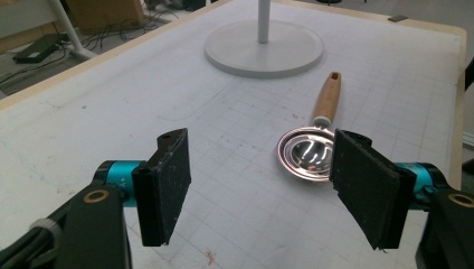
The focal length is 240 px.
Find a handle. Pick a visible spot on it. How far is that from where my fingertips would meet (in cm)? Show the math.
Where the fingertips would meet: at (257, 150), depth ≈ 11.4 cm
Handle: at (328, 99), depth ≈ 29.5 cm
Forward = object depth - fingertip depth = 29.5 - 11.4 = 18.1 cm
Right of the fingertips ≈ 10.1 cm
Down from the fingertips ≈ -5.0 cm
Straight-line distance = sqrt(forward^2 + right^2 + down^2) = sqrt(18.1^2 + 10.1^2 + (-5.0)^2) = 21.3 cm
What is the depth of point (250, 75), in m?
0.365
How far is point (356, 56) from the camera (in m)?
0.407
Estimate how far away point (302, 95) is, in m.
0.332
